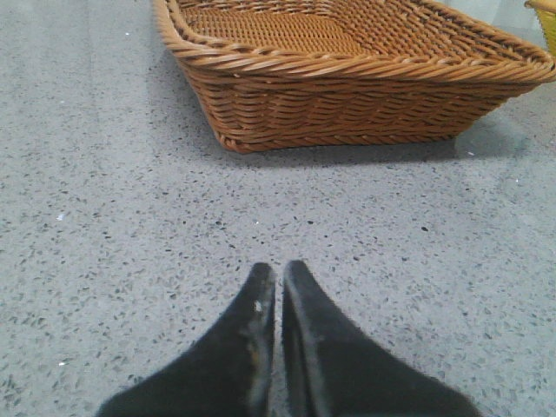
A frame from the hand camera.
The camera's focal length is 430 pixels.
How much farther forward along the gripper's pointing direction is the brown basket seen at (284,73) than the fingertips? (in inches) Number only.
4.1
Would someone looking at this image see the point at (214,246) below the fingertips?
no
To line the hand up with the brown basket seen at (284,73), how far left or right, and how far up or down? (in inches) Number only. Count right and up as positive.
[0.2, 2.1]
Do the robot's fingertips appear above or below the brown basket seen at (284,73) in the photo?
below
